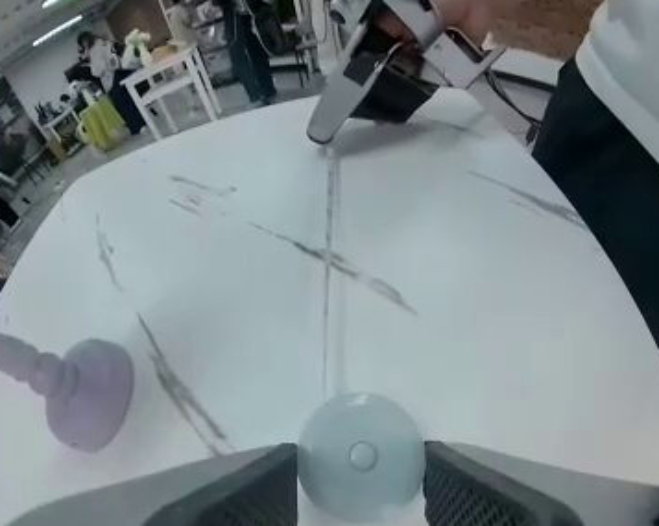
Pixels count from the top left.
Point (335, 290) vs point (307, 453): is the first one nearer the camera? no
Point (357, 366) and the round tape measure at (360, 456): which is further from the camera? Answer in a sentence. As for point (357, 366) and the round tape measure at (360, 456), the farther away is point (357, 366).
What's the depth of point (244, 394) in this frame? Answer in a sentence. From the lens, point (244, 394) is about 13.6 cm away.
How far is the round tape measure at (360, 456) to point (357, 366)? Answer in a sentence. In the real scene, the round tape measure at (360, 456) and point (357, 366) are separated by 4.8 cm, point to point.
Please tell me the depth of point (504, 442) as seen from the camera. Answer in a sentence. As far as I can tell, point (504, 442) is 9.5 cm from the camera.
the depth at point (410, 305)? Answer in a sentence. The distance between the lens and point (410, 305) is 15.1 cm.
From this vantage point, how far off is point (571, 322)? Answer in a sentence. From the lens, point (571, 322) is about 12.3 cm away.
